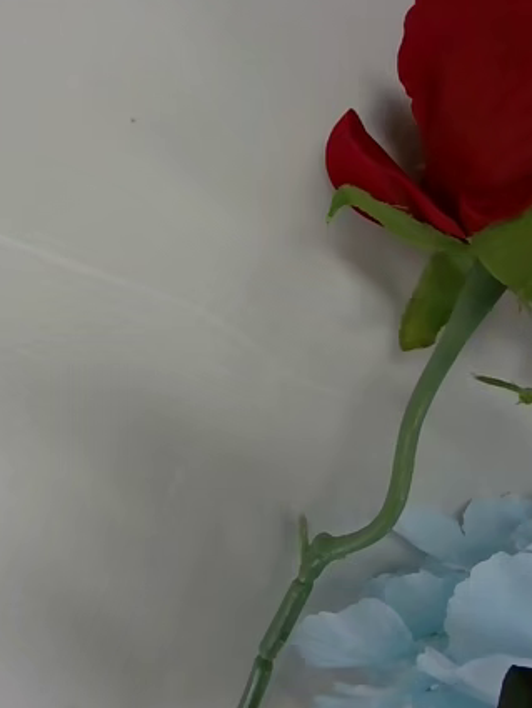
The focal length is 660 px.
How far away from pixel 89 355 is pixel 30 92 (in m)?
0.07

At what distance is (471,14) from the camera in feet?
0.39

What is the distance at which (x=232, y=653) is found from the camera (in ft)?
0.69

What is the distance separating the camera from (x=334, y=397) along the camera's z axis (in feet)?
0.61

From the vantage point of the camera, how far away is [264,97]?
0.536ft

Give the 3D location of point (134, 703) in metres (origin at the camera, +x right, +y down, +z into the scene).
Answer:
(-0.044, 0.118, 0.215)

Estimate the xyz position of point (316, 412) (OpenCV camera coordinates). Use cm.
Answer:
(1.4, 1.7, 18.8)

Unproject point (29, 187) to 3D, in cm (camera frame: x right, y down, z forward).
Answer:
(-6.1, -4.3, 16.6)

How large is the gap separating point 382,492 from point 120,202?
11.2 cm

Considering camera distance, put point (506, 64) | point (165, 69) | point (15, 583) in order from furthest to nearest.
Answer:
1. point (15, 583)
2. point (165, 69)
3. point (506, 64)

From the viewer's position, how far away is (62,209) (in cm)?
16.8

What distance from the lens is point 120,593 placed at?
0.20m

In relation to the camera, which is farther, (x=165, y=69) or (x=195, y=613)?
(x=195, y=613)

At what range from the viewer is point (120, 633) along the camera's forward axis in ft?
0.68

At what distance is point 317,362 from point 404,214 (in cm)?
5.8

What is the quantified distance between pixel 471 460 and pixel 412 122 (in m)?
0.10

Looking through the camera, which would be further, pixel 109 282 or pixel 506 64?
pixel 109 282

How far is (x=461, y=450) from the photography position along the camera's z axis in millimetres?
194

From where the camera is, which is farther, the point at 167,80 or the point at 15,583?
the point at 15,583

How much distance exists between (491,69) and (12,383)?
14.0 centimetres

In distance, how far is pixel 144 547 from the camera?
19.8 cm

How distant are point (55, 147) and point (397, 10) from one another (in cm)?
9.0

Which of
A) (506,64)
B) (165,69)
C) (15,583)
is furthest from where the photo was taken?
(15,583)
